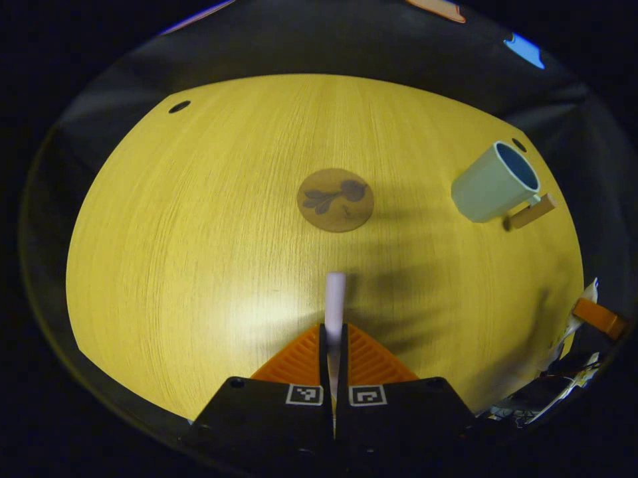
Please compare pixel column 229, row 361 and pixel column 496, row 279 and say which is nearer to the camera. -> pixel column 229, row 361
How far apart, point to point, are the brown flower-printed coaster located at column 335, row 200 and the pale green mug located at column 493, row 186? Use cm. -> approx. 16.4 cm
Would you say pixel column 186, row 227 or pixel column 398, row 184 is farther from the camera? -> pixel column 398, row 184
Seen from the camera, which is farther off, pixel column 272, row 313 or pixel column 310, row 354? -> pixel column 272, row 313
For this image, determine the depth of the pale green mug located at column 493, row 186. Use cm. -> approx. 15.2 cm
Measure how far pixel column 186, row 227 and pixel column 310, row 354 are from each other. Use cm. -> approx. 17.8 cm
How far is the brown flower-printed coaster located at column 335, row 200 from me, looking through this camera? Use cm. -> approx. 20.6 cm
